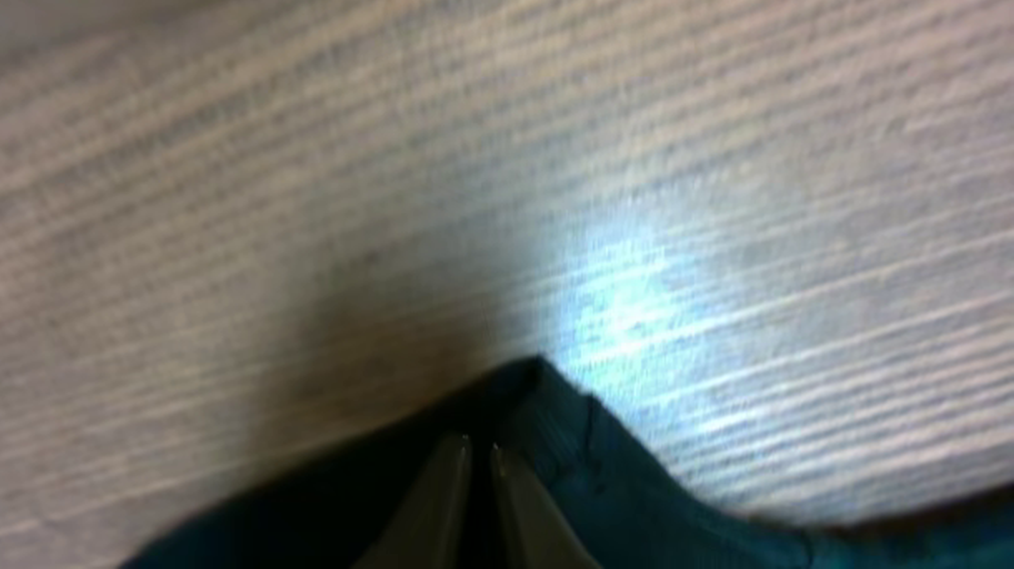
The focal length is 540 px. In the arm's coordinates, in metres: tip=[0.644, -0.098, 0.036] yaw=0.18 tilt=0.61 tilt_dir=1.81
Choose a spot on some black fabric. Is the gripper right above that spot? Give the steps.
Black fabric: at (305, 521)
Spot straight below the gripper: (484, 433)
Gap right in the image ≈ -0.043 m
Gap up in the image ≈ -0.022 m
Image right, in the arm's axes = (cos(yaw), sin(yaw)) = (cos(0.18), sin(0.18)) = (0.984, 0.179)
Image up, in the arm's axes = (-sin(yaw), cos(yaw)) = (-0.179, 0.984)
Move = gap right * image right + gap up * image up = -0.043 * (0.984, 0.179) + (-0.022) * (-0.179, 0.984) = (-0.038, -0.029) m
Target = tip + move = (0.644, -0.098) + (-0.038, -0.029) = (0.606, -0.127) m
Length of the move = sqrt((-0.038)^2 + (-0.029)^2) = 0.048 m
Lined up (within 0.02 m)? 0.048 >= 0.02, so no
